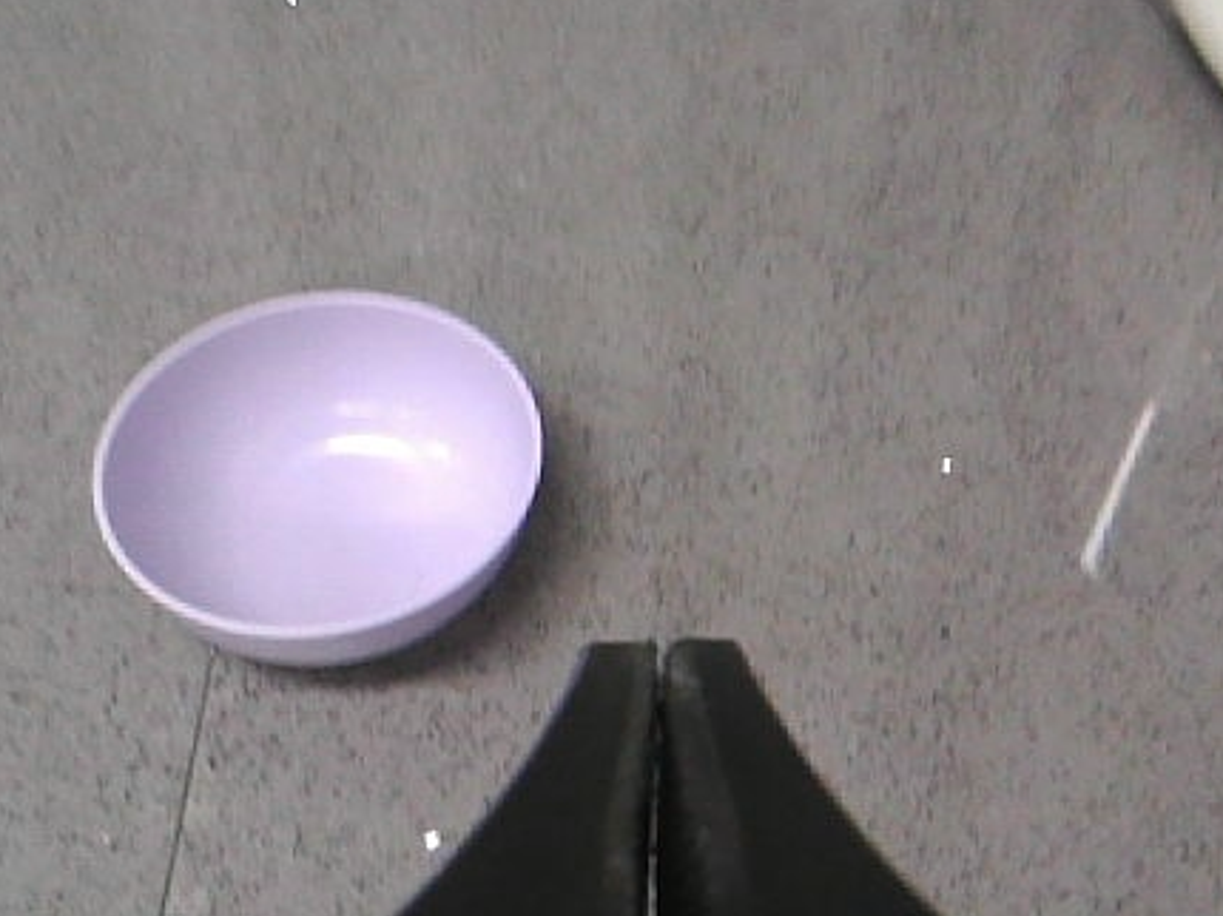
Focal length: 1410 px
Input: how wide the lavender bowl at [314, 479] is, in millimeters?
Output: ~131 mm.
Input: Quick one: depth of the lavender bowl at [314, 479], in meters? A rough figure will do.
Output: ~0.48 m.
